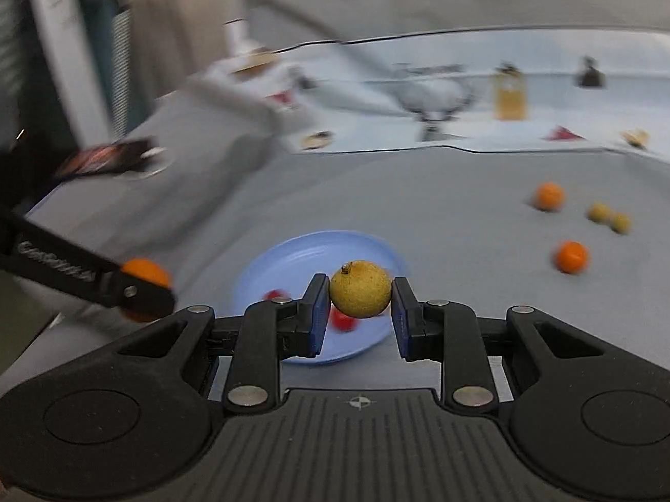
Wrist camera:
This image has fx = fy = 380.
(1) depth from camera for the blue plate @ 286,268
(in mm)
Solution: 455
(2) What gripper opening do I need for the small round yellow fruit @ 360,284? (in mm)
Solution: 21
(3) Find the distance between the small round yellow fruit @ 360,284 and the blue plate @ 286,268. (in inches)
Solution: 13.7
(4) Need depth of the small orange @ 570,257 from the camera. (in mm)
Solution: 377
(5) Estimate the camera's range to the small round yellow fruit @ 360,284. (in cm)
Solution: 12.5
